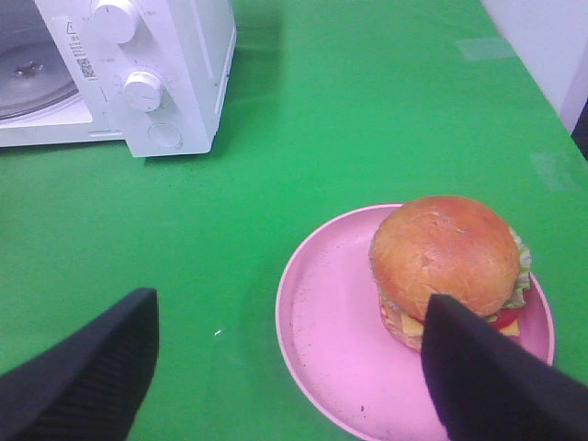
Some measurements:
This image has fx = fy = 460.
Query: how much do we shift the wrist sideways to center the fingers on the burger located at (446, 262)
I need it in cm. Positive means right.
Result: 10.0
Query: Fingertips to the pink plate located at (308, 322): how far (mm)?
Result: 260
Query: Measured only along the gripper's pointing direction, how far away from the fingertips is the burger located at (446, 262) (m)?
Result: 0.158
